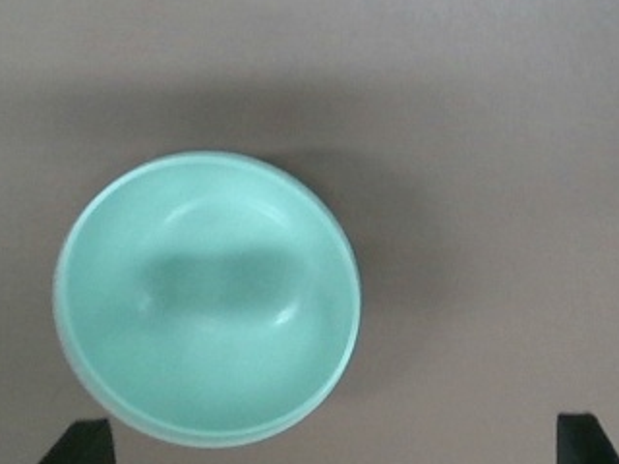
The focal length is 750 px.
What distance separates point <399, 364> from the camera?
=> Approximately 39.0 cm
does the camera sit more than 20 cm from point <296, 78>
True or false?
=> True
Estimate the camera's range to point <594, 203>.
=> Approximately 35.8 cm
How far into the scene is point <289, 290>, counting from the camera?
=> Approximately 38.2 cm
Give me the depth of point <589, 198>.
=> Approximately 35.8 cm
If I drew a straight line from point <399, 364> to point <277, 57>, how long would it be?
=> Approximately 16.7 cm
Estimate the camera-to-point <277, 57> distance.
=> Approximately 35.5 cm
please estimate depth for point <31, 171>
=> Approximately 38.1 cm
